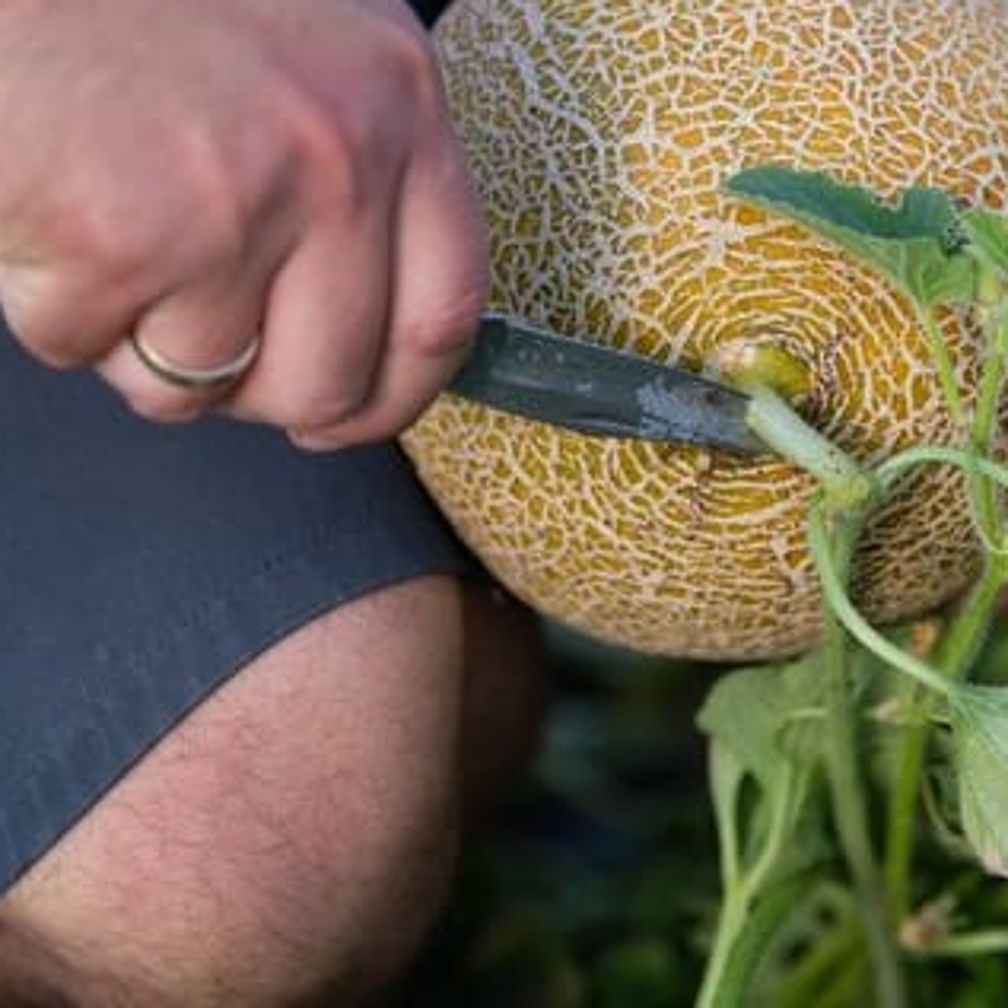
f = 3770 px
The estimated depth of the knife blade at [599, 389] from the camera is 77.2 cm.
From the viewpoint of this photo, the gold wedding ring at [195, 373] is 71.8 cm away.
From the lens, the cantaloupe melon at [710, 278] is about 79.7 cm away.
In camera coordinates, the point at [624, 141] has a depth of 80.6 cm.
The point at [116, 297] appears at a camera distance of 70.4 cm.
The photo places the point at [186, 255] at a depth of 70.2 cm.
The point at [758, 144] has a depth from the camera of 80.4 cm.
